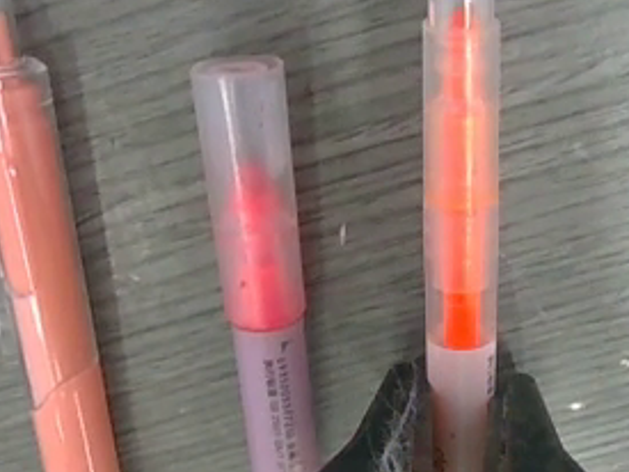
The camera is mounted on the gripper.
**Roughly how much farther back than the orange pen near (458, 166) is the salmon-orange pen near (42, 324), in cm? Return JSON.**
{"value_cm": 2.4}

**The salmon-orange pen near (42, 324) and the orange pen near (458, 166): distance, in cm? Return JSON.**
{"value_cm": 6.7}

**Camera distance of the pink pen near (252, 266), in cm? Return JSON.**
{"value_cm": 13.3}

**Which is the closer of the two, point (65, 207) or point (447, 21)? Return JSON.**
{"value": "point (447, 21)"}

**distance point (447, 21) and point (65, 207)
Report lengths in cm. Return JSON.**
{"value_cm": 6.2}

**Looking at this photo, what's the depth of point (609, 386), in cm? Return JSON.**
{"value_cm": 14.8}

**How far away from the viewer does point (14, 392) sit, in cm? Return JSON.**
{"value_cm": 15.8}

